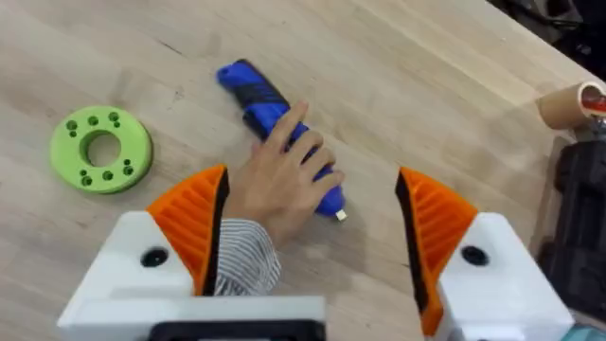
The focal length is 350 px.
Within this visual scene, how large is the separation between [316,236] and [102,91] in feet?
0.954

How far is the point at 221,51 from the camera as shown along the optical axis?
1.225ft

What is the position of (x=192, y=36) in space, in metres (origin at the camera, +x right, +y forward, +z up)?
(-0.120, 0.362, 0.135)

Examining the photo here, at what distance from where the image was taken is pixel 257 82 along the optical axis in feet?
1.170

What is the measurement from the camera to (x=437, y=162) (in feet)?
1.596

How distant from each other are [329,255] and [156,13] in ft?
1.131

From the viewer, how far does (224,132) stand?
0.389 m

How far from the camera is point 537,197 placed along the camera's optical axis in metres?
0.559

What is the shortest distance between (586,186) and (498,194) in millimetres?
107

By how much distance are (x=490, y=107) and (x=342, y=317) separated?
0.365 meters

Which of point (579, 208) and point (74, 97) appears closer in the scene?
point (74, 97)

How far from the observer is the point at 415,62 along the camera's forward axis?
17.65 inches

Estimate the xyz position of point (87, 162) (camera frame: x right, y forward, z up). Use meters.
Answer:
(-0.212, 0.335, 0.003)

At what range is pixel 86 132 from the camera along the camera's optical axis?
330 mm

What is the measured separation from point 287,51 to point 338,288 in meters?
0.314

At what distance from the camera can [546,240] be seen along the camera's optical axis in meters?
0.553

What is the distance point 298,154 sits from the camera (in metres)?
0.332

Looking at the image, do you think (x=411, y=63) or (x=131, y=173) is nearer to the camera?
(x=131, y=173)

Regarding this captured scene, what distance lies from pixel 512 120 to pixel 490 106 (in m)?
0.050

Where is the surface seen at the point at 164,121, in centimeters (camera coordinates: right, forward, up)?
(-15.2, 36.8, 4.7)

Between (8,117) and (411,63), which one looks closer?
(8,117)
